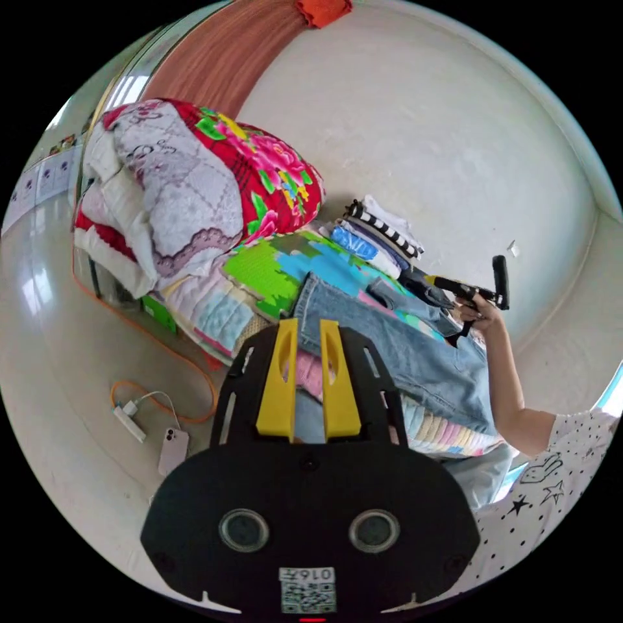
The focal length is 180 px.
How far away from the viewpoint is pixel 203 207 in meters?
0.232

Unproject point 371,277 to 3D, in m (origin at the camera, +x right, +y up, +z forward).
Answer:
(0.241, 0.171, 0.753)

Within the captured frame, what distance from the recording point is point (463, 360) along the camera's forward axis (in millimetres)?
514

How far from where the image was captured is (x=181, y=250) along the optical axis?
0.227m

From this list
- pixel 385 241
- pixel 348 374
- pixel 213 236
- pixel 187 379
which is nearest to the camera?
pixel 348 374

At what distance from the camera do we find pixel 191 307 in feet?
0.967

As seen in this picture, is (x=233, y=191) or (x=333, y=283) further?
(x=333, y=283)

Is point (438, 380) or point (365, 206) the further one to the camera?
point (365, 206)

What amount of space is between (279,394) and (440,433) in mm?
478

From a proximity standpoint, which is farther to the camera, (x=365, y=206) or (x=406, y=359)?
(x=365, y=206)

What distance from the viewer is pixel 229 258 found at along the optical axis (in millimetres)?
362

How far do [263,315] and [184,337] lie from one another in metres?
0.773

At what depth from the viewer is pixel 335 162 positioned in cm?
94.3

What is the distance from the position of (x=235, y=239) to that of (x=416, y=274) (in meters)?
1.055

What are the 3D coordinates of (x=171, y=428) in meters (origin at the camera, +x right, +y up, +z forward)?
(-0.597, -0.461, 0.528)

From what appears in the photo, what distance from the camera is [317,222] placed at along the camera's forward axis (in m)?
1.093

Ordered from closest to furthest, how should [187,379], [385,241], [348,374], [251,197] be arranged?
[348,374]
[251,197]
[187,379]
[385,241]

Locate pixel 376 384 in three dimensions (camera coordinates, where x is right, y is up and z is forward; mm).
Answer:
(27, -30, 77)

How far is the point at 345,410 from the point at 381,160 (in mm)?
1375

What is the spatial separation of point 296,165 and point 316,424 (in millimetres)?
1005

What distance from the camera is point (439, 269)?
1149mm

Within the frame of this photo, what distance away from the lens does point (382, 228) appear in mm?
800

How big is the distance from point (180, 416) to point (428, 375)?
0.946m
